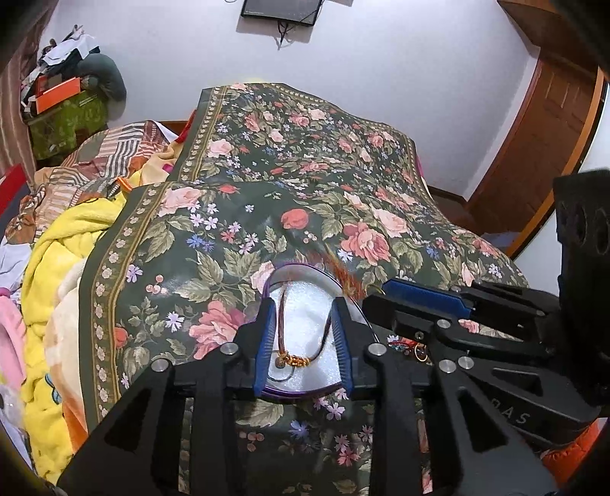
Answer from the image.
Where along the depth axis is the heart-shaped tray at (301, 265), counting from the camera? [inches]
7.0

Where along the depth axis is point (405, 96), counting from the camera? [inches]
48.4

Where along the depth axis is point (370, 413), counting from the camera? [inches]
5.5

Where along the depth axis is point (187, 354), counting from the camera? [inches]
5.3

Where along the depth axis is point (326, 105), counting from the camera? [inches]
26.2

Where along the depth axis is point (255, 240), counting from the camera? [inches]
8.5

